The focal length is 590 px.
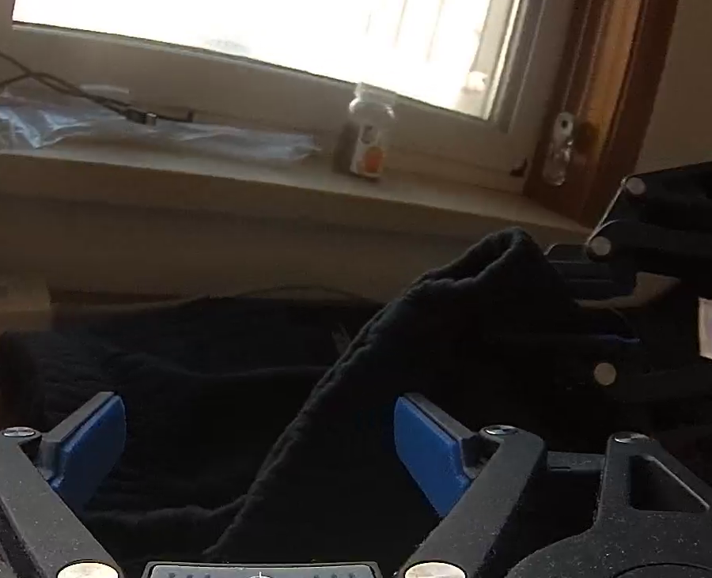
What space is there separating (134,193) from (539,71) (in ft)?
1.801

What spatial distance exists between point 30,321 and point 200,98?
262 mm

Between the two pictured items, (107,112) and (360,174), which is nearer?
(107,112)

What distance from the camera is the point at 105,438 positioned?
0.114m

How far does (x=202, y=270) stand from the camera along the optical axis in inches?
17.46

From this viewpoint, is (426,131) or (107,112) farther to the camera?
(426,131)

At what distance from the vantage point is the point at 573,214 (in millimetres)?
706

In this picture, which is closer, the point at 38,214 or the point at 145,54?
the point at 38,214

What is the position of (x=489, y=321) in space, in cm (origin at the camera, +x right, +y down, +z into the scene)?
(4.0, 1.0, 17.7)

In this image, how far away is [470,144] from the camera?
2.260 feet

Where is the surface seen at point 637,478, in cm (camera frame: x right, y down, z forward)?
(4.9, 3.2, 8.9)

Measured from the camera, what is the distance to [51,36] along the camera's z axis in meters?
0.403

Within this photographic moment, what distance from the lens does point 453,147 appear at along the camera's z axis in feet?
2.216

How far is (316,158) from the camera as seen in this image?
548 millimetres

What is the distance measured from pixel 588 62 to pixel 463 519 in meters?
0.737

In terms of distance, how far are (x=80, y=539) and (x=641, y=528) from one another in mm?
74

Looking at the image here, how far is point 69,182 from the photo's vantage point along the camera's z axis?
341 mm
